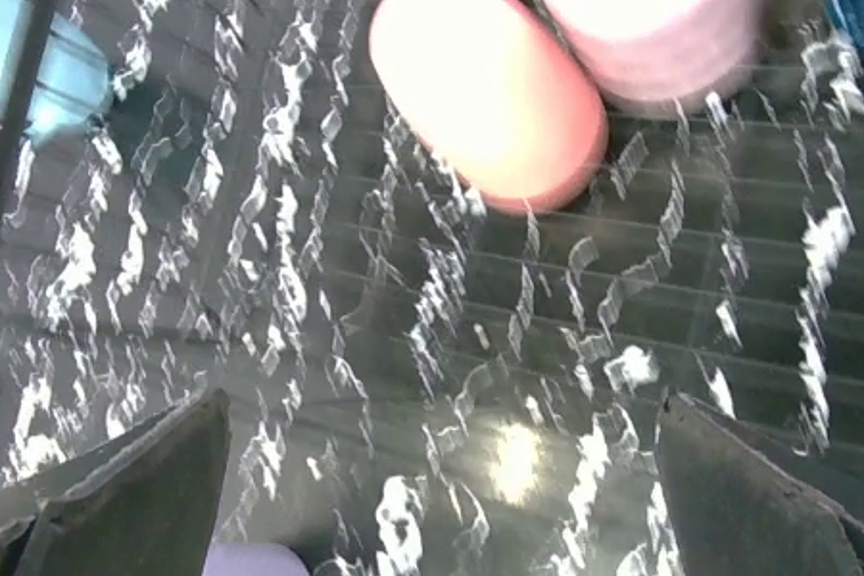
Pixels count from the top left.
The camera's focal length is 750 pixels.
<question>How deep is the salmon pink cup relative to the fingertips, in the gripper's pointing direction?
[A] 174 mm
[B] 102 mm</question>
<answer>[A] 174 mm</answer>
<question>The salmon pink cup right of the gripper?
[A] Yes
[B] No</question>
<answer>[A] Yes</answer>
